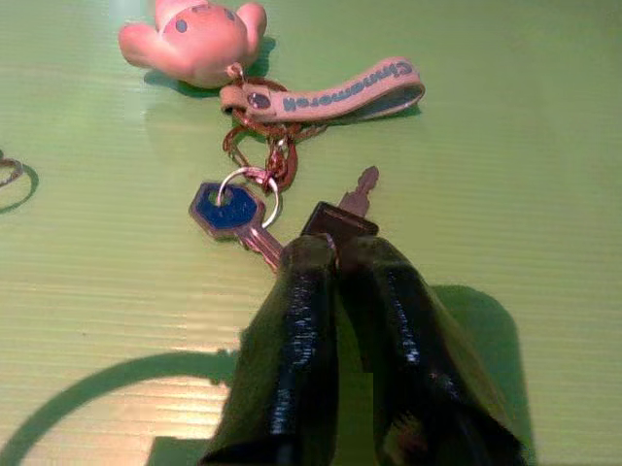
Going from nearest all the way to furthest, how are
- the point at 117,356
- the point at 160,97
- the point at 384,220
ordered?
the point at 117,356
the point at 384,220
the point at 160,97

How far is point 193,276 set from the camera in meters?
0.113

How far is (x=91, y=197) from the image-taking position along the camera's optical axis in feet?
0.407

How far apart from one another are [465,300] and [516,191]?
0.047 metres

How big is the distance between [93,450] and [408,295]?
0.082m

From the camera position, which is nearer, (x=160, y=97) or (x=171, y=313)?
(x=171, y=313)

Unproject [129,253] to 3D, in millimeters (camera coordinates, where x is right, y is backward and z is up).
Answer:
(-53, -116, -7)

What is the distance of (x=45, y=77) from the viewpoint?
149mm

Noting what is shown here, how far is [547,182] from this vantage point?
0.452 feet

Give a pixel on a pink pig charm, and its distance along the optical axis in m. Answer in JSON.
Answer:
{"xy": [191, 36], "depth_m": 0.131}

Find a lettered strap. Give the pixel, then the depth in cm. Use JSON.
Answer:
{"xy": [330, 100], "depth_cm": 13.9}

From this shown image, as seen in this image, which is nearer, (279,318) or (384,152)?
(279,318)

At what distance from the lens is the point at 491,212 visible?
130mm

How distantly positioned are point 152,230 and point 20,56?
10.0cm

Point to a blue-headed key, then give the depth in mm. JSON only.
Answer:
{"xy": [229, 211], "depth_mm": 118}

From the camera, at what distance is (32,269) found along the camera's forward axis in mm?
112

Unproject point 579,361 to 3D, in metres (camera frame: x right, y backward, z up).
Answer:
(0.074, -0.107, -0.036)

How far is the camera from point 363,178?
5.19 inches

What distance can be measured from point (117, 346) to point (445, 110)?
138 millimetres

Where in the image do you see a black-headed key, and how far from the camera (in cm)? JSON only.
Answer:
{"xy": [338, 218], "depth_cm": 11.9}

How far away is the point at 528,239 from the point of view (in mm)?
126
